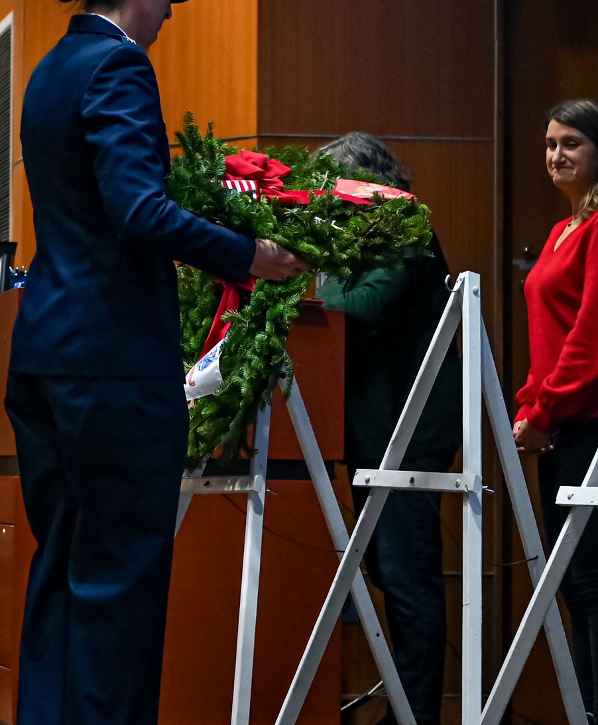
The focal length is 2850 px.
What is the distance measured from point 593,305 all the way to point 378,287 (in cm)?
65

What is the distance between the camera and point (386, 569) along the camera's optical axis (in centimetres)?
704

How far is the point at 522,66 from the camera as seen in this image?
8.61 metres

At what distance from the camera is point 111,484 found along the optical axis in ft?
15.2

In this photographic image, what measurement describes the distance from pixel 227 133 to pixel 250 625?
3274mm

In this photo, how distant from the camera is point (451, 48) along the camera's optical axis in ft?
27.9

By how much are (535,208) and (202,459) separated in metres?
3.26

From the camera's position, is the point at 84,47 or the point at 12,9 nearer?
the point at 84,47

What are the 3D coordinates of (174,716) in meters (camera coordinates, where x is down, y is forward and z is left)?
(0.85, 6.88, 0.30)

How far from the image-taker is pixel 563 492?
4.30 metres

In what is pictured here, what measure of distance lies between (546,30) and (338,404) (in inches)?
84.2

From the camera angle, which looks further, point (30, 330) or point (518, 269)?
point (518, 269)

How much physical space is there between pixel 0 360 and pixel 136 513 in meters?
2.59

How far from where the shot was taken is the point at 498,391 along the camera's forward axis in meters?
5.05

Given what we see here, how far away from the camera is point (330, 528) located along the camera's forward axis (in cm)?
560

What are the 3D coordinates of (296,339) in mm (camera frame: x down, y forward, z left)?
(-55, 6863, 6)

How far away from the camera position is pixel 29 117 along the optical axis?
4.82 m

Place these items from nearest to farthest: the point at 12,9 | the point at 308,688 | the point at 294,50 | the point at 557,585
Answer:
the point at 557,585
the point at 308,688
the point at 294,50
the point at 12,9

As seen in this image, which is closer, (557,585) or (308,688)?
(557,585)

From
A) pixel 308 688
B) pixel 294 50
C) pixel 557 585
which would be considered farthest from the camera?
pixel 294 50

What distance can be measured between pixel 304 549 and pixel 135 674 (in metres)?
2.33

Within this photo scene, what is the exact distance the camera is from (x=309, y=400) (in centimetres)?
687

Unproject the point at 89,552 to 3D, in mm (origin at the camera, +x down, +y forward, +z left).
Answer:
(313, 4690, 345)
